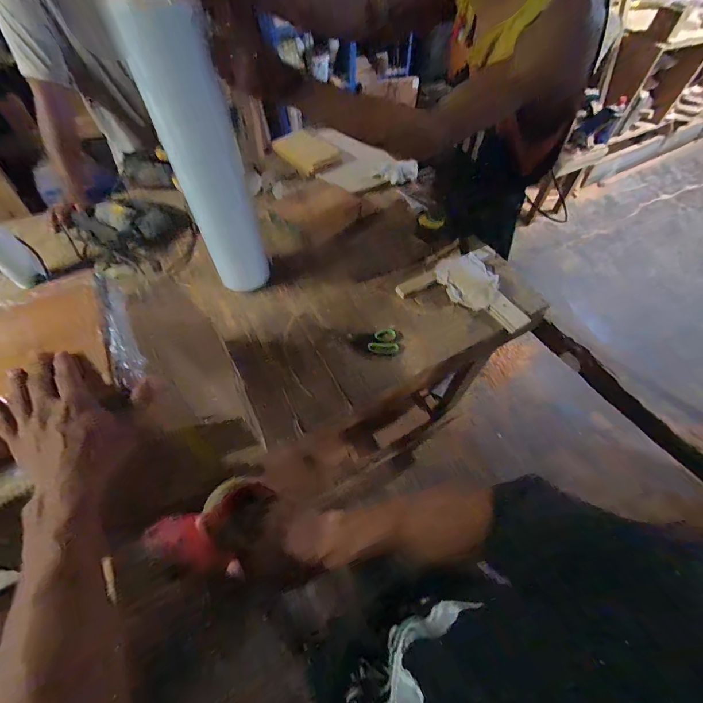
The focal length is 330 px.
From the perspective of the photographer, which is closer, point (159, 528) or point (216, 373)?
point (159, 528)

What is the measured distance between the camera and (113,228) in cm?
86.8

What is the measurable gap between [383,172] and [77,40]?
93.9 cm

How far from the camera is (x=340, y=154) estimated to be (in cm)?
112.6

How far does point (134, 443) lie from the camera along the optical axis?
0.35 m

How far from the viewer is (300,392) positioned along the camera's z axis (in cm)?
68.5

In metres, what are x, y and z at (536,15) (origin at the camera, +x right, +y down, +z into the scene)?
(0.324, -0.589, 0.585)

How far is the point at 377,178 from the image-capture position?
107.1cm

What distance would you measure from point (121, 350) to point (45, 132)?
40.76 inches

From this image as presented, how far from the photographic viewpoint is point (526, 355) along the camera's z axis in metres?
0.77

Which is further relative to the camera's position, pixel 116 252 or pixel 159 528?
pixel 116 252

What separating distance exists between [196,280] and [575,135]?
2.28 metres

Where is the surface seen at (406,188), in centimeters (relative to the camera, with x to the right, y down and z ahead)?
(17.7, -52.8, 107.8)

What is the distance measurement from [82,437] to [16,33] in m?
1.16

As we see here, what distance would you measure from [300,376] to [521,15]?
794 mm

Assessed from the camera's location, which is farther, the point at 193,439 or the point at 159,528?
the point at 193,439

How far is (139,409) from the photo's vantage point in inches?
14.52

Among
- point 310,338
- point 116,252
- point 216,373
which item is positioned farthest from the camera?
point 116,252

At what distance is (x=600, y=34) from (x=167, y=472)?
0.94 meters

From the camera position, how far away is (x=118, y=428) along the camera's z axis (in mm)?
347

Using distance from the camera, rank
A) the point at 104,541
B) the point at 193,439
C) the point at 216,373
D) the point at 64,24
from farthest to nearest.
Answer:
the point at 64,24 > the point at 216,373 > the point at 193,439 > the point at 104,541

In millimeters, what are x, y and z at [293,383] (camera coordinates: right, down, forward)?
(-121, 68, 696)

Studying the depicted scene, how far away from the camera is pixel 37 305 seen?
17.12 inches
